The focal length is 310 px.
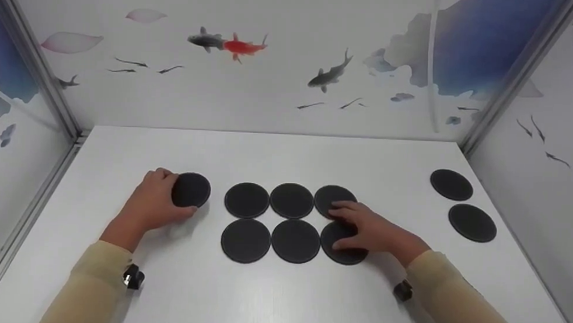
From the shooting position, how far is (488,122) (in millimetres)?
927

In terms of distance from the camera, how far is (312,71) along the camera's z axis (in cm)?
83.1

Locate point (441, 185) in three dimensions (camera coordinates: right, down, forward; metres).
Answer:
(0.419, 0.066, 0.852)

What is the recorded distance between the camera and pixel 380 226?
2.051ft

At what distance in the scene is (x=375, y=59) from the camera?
818 millimetres

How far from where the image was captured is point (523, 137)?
2.688 feet

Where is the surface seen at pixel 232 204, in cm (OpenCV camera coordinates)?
(-13.2, 10.5, 74.3)

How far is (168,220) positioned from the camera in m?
0.599

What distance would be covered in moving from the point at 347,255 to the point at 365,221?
3.54 inches

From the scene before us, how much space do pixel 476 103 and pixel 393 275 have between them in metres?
0.582

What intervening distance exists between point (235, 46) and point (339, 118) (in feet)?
1.188

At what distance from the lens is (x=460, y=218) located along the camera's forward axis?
0.776m

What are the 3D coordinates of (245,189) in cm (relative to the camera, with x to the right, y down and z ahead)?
(-10.6, 7.1, 78.2)

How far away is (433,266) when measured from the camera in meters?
0.552

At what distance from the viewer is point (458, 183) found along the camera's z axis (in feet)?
2.823

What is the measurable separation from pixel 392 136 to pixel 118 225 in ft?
2.614

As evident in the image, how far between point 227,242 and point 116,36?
549 millimetres

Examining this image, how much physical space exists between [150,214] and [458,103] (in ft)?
2.856
